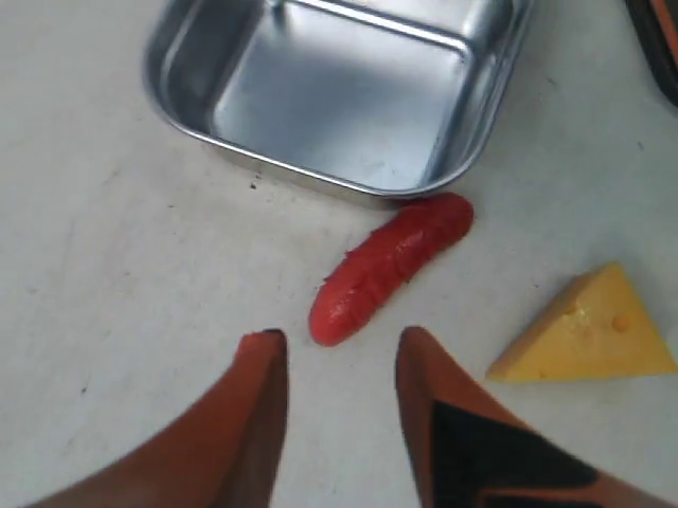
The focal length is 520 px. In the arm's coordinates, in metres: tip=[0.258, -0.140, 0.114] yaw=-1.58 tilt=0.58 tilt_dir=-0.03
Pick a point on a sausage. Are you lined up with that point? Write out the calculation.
Sausage: at (431, 224)
Where the gripper would land: (335, 358)
Error right in the picture ≈ 0.042 m
Error up in the picture ≈ 0.058 m
Picture right, in the arm's axes = (cos(yaw), sin(yaw)) = (cos(-1.58), sin(-1.58)) = (-0.009, -1.000)
Picture up, in the arm's axes = (-sin(yaw), cos(yaw)) = (1.000, -0.009)
Move = error right × picture right + error up × picture up = 0.042 × (-0.009, -1.000) + 0.058 × (1.000, -0.009) = (0.058, -0.043) m
New position = tip + move = (0.258, -0.140) + (0.058, -0.043) = (0.316, -0.183) m
Length of the move = √(0.058² + (-0.043)²) = 0.072 m
Lined up (within 0.02 m)? 0.072 ≥ 0.02, so no
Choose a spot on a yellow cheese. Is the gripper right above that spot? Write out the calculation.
Yellow cheese: at (596, 332)
Where the gripper would land: (335, 358)
Error right in the picture ≈ 0.104 m
Error up in the picture ≈ 0.011 m
Picture right, in the arm's axes = (cos(yaw), sin(yaw)) = (cos(-1.58), sin(-1.58)) = (-0.009, -1.000)
Picture up, in the arm's axes = (-sin(yaw), cos(yaw)) = (1.000, -0.009)
Move = error right × picture right + error up × picture up = 0.104 × (-0.009, -1.000) + 0.011 × (1.000, -0.009) = (0.010, -0.104) m
New position = tip + move = (0.258, -0.140) + (0.010, -0.104) = (0.268, -0.244) m
Length of the move = √(0.010² + (-0.104)²) = 0.104 m
Lined up (within 0.02 m)? 0.104 ≥ 0.02, so no
